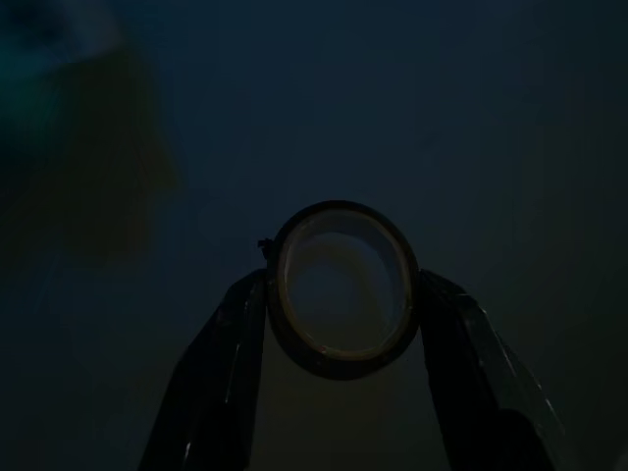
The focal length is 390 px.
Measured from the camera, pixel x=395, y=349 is 0.099 meters away.
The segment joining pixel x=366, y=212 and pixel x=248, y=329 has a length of 0.048 meters.
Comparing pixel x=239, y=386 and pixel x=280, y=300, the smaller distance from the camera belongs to pixel x=239, y=386.
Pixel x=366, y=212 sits 0.112 meters from the camera.
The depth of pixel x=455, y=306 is 0.085 meters.
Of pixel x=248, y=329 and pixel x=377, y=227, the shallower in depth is pixel x=248, y=329.
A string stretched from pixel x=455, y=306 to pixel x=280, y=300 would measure 0.042 meters.
